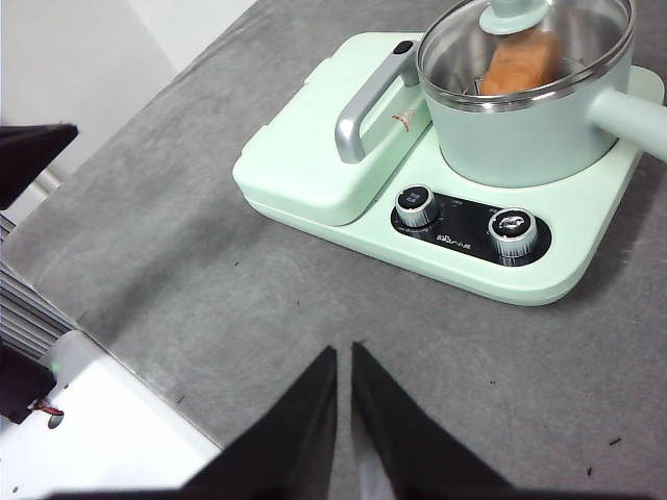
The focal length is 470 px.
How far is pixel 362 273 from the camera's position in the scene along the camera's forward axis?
46.5 centimetres

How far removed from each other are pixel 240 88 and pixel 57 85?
2.818 feet

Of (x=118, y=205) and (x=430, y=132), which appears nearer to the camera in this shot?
(x=430, y=132)

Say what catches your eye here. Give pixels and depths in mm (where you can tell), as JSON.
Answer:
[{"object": "glass lid", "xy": [452, 53]}, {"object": "steamer", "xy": [530, 131], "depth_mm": 341}, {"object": "potato", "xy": [520, 61], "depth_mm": 360}]

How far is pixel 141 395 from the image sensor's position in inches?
18.72

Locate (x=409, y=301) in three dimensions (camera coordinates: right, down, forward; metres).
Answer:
(0.061, 0.048, 0.426)

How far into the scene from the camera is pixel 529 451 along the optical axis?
0.320 meters

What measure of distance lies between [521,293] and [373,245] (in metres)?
0.132

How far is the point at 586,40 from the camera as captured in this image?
353 mm

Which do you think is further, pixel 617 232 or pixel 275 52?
pixel 275 52

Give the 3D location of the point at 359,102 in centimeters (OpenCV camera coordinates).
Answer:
(1.5, -13.1, 42.1)

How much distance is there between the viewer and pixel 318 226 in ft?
1.502

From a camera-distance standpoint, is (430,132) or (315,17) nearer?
(430,132)

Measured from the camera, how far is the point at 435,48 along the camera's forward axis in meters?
0.400

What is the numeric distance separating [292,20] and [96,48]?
785mm

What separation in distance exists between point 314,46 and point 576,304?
2.015 ft

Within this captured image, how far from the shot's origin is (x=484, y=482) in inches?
2.63

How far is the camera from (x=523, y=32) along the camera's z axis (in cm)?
35.8
